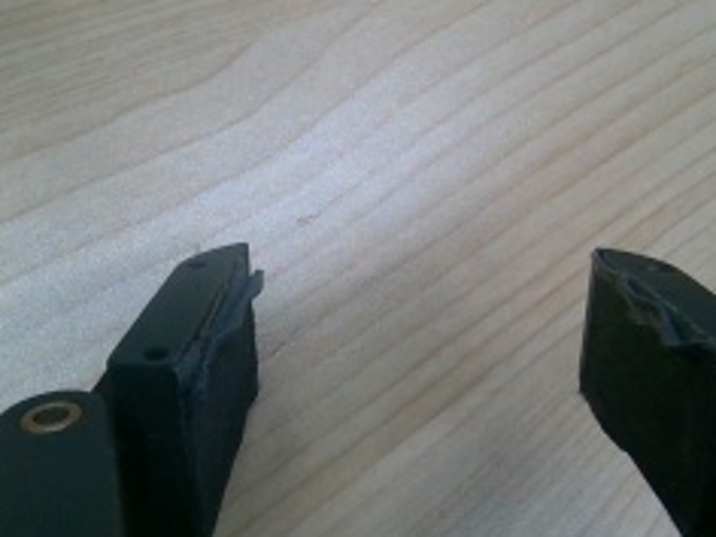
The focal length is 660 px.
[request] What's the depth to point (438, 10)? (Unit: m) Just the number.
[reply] 0.14
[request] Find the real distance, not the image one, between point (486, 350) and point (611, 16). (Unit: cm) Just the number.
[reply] 9
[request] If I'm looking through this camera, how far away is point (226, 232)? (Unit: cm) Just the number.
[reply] 11
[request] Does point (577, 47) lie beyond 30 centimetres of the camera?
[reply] No
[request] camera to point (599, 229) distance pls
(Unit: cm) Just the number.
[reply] 14
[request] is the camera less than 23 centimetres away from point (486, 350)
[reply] Yes
